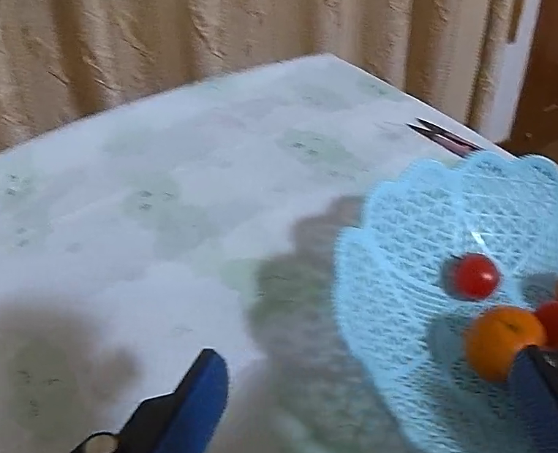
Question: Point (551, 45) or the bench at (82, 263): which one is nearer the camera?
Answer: the bench at (82, 263)

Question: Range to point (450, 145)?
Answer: 0.361m

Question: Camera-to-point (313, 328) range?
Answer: 0.237m

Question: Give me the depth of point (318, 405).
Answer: 0.203m

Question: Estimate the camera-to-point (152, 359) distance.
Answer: 0.229m

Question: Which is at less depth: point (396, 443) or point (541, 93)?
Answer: point (396, 443)

